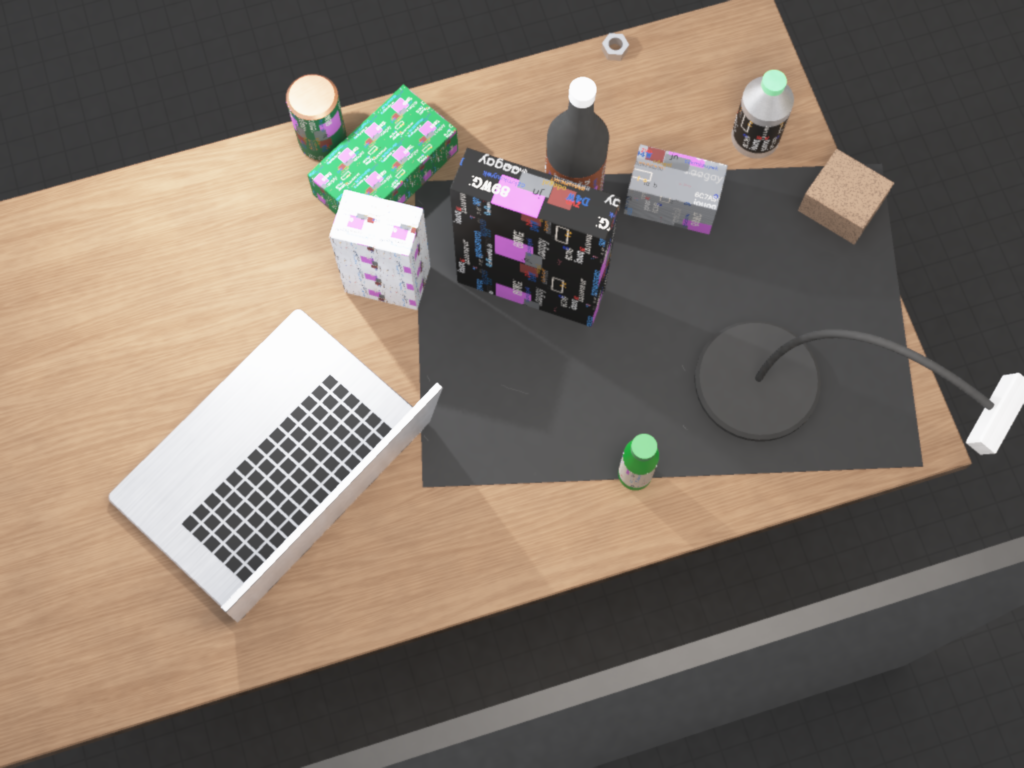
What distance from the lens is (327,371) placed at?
1873 mm

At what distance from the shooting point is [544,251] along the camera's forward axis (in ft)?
5.676

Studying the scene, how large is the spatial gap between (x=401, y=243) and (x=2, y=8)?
143.5 cm

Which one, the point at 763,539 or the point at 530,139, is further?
the point at 763,539

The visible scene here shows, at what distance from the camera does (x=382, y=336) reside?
1.903 metres

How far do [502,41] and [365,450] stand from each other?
1188mm

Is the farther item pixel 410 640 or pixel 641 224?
pixel 641 224

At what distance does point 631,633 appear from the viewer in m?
2.415

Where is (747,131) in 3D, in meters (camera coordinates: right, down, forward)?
(0.310, -0.332, 1.929)

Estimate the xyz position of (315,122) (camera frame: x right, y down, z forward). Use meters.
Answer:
(-0.251, -0.334, 1.876)

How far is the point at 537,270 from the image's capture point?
1.791 meters

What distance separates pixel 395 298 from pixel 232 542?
0.372 m

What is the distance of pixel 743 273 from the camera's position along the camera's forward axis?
1.931m

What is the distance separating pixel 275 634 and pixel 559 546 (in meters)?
0.362

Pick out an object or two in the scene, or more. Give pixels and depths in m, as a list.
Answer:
- nut (615, 53): 2.016 m

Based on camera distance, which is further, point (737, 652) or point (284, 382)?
point (284, 382)

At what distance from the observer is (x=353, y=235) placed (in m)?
1.751

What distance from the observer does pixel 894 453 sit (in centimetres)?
185.4
